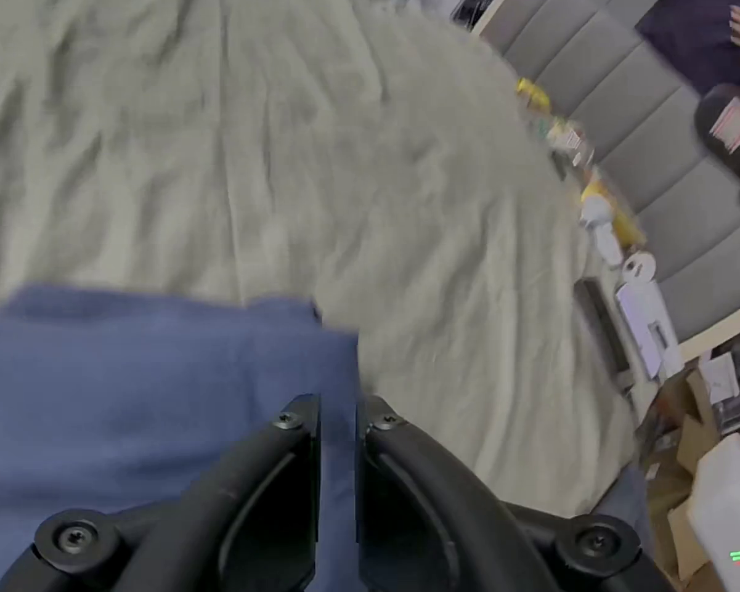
<question>From the camera, how far is the point at (646, 215)?</question>
<answer>about 64.4 cm</answer>
<question>Tell me how far it is between the point at (445, 244) and the point at (203, 241).</question>
<answer>about 20.4 cm</answer>
<question>Depth reading at the point at (445, 244)?</question>
<answer>about 30.7 cm</answer>
<question>depth from camera for the point at (399, 196)</question>
<answer>about 30.3 cm</answer>
<question>Which one is less deep in the scene, the point at (203, 385) or the point at (209, 185)?</question>
<answer>the point at (203, 385)</answer>
<question>Give the depth of the point at (203, 241) relative to the camera.</question>
<answer>about 18.9 cm</answer>
<question>Give me the depth of the point at (472, 150).</question>
<answer>about 43.0 cm</answer>
